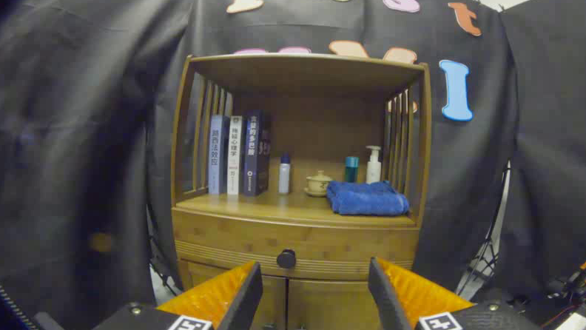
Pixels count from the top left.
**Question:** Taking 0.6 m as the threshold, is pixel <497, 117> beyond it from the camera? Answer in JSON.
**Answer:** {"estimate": true}

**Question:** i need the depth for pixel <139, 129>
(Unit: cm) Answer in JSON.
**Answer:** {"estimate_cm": 81}

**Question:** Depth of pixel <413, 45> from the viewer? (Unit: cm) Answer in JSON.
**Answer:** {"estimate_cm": 81}

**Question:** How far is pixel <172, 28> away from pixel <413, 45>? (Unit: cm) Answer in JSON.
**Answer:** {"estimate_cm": 105}

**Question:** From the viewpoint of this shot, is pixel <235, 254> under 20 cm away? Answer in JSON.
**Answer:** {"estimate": false}

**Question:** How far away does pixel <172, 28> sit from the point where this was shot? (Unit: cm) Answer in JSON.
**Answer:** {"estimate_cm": 82}

